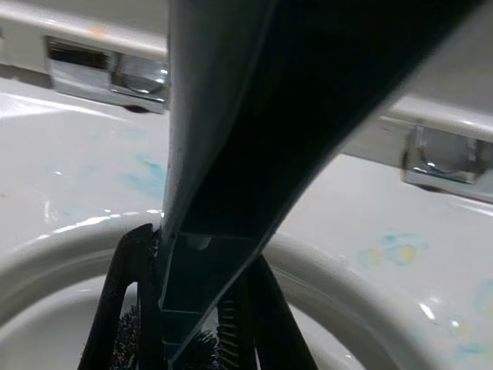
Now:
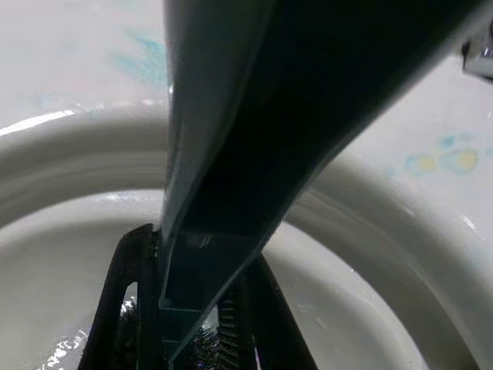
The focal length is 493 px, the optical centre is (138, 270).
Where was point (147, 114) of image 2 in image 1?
[153, 219]
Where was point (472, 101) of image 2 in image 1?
[409, 206]
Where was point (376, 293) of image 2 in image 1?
[352, 354]
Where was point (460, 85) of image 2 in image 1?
[400, 191]
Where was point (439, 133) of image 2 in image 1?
[382, 232]
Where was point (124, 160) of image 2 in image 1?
hidden
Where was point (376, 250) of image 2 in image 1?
[346, 319]
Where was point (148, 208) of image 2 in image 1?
hidden
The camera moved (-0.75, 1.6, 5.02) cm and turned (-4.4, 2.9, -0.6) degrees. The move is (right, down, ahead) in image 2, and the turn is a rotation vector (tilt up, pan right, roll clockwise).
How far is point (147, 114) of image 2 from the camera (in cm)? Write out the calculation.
Match in image 1: (153, 219)
Lens distortion: small
Corrected for the turn = (153, 219) rotated by (4.4, -2.9, 0.6) degrees = (129, 180)
Disparity in y = 180 - 114 = 66 px
Pixels from centre = 180 - 270 = -90 px
Depth = (focal length × move down - pixels from centre × move ahead) / disparity = (493 × 1.6 - (-90) × 5.02) / 66 = (788.8 - (-451.8)) / 66 = 1240.6 / 66 = 18.8 cm
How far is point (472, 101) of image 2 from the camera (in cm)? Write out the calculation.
Match in image 1: (409, 206)
Lens distortion: too large to triangulate
Estimated depth ≈ 17.4 cm
